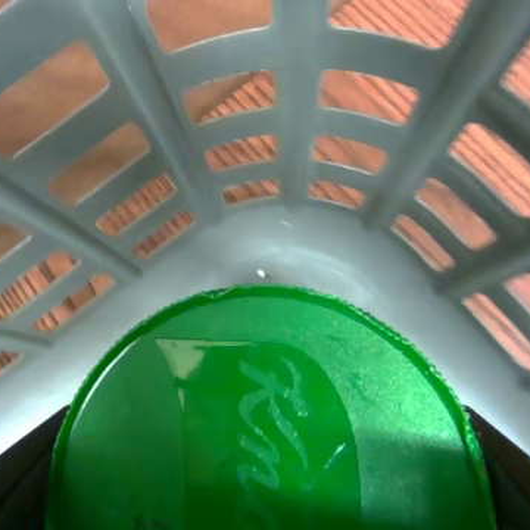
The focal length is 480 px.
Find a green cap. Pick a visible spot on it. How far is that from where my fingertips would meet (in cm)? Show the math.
Where the fingertips would meet: at (234, 435), depth ≈ 9.5 cm
Green cap: at (264, 417), depth ≈ 6.9 cm
Forward = object depth - fingertip depth = 6.9 - 9.5 = -2.6 cm
Right of the fingertips ≈ 0.5 cm
Down from the fingertips ≈ -1.2 cm
Straight-line distance = sqrt(forward^2 + right^2 + down^2) = sqrt((-2.6)^2 + 0.5^2 + (-1.2)^2) = 2.9 cm
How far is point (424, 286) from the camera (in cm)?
15.0
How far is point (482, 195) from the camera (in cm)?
10.3
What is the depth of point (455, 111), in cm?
8.9
